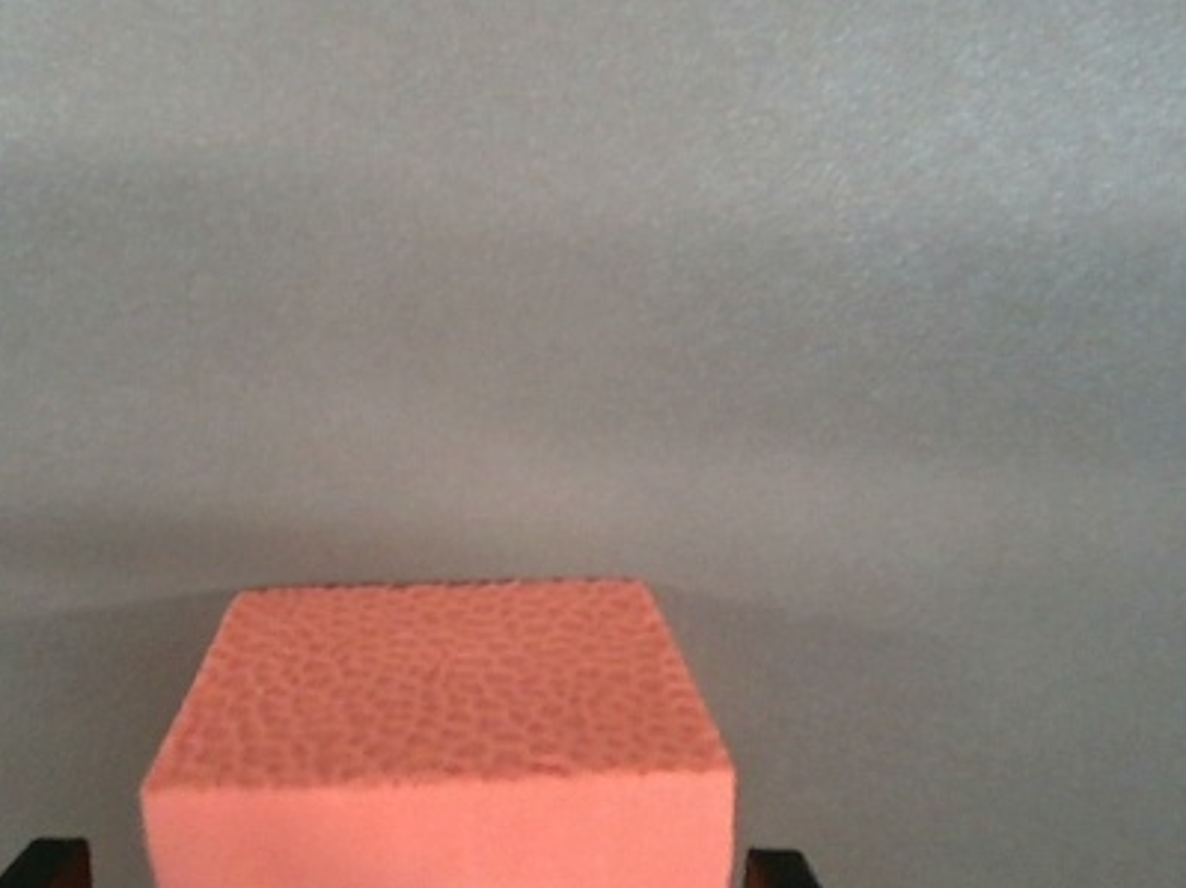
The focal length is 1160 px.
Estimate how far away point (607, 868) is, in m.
0.111
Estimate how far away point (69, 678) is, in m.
0.169
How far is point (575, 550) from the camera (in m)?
0.166
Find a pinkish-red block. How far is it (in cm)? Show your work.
Pixel: (438, 803)
Endpoints: (159, 882), (726, 882)
Span in the image = 726 − 159 = 567 px
True span ≈ 5.5 cm
Distance = focal length × true span / span in the image = 1160 × 5.5 / 567 = 11.3 cm
